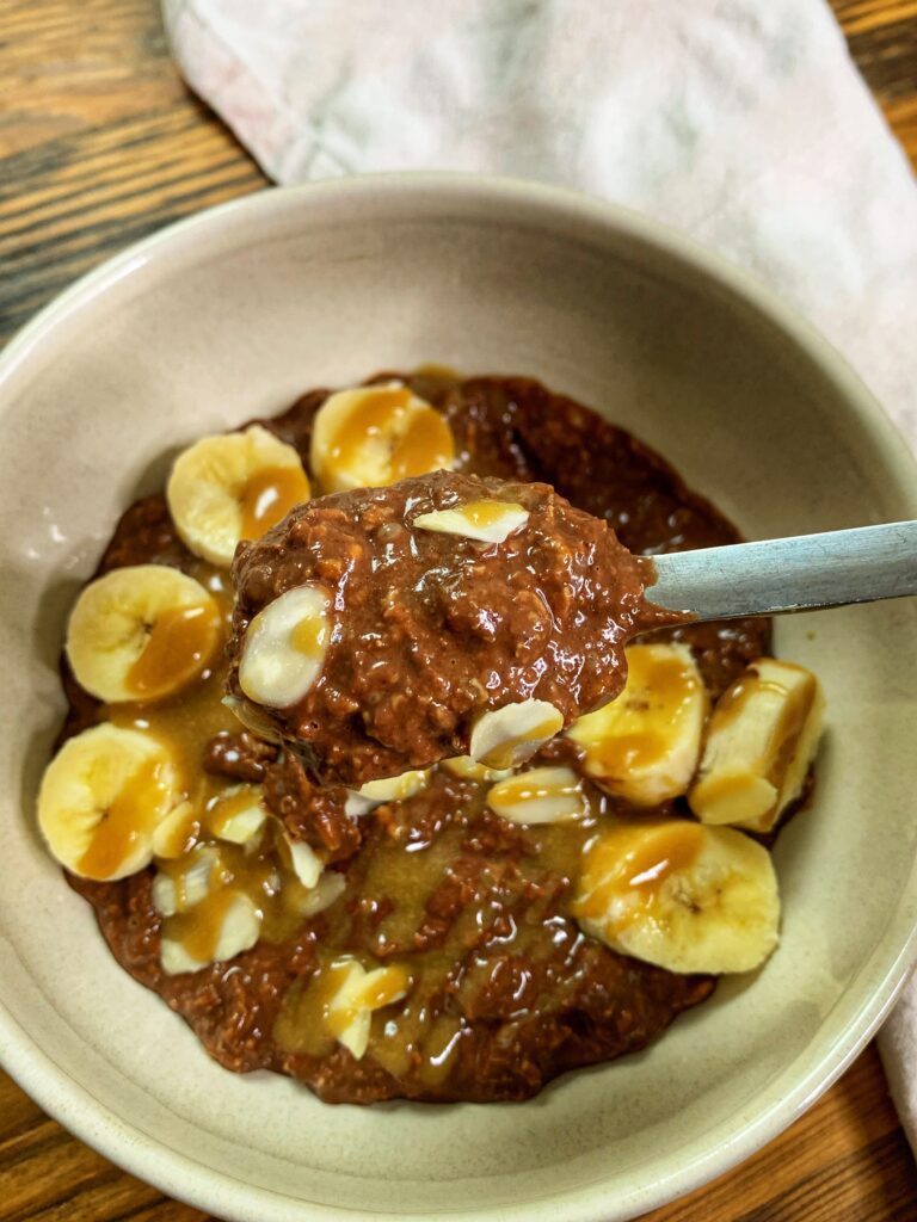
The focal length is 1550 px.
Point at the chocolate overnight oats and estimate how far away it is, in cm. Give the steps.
Position in the image: (400, 801)
Edge pixels: (82, 593), (773, 917)
Span in the image = sqrt((773 - 82)^2 + (917 - 593)^2) = 763 px
True span: about 14.8 cm
Distance from the camera = focal length * true span / span in the image = 1550 * 14.8 / 763 = 30.1 cm
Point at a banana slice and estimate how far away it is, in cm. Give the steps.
Position in the image: (679, 896)
Edge pixels: (582, 874), (777, 915)
Span in the image = sqrt((777 - 582)^2 + (915 - 874)^2) = 199 px
True span: about 3.8 cm
Distance from the camera = focal length * true span / span in the image = 1550 * 3.8 / 199 = 29.6 cm
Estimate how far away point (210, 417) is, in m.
0.336
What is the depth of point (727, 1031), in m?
0.287
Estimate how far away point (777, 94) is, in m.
0.355
